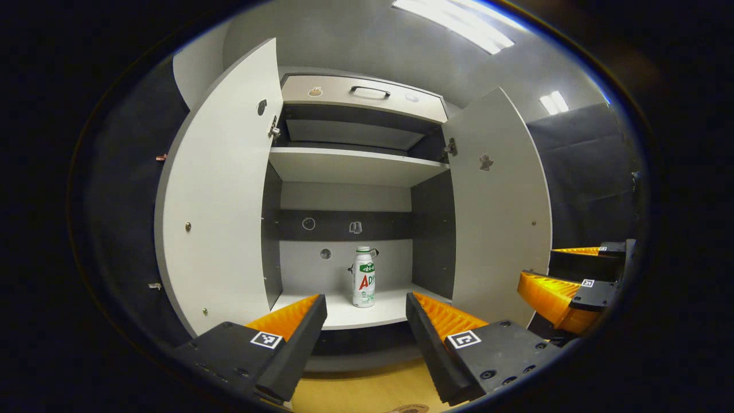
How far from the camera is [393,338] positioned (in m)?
0.504

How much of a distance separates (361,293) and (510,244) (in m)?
0.391

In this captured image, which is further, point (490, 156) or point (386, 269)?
point (386, 269)

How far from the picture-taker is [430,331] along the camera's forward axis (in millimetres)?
82

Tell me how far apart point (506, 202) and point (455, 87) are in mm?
1645

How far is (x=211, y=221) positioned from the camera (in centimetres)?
15.5

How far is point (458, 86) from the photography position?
118.2 centimetres

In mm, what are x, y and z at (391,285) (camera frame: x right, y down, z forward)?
(100, 341, 652)

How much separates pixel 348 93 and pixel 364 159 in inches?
9.12

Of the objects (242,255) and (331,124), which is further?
(331,124)

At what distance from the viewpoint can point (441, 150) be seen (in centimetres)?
50.0

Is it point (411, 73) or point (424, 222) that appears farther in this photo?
point (411, 73)

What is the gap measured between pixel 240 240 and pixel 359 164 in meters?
0.356

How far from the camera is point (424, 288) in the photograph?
0.578m

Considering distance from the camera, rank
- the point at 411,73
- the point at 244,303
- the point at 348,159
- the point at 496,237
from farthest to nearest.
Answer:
the point at 411,73 > the point at 348,159 > the point at 496,237 > the point at 244,303

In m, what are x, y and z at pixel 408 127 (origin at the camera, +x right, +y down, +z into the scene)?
(0.136, -0.298, 0.526)

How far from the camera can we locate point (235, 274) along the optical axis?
0.206 meters

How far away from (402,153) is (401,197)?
0.216 m

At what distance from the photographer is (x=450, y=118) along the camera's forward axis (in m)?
0.447

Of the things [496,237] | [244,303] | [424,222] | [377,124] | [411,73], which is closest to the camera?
[244,303]

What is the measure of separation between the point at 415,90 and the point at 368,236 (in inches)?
23.91

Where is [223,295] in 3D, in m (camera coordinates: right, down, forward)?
(-0.182, 0.125, 0.155)

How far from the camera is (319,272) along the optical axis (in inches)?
23.23
